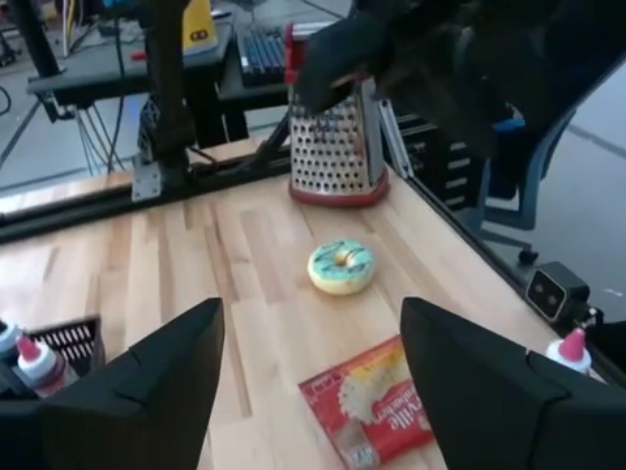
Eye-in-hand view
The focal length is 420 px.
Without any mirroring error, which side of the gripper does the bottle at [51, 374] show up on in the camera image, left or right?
left

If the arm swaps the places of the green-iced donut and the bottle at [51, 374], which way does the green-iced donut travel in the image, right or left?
left

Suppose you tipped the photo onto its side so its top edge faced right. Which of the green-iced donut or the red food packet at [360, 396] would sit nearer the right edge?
the green-iced donut

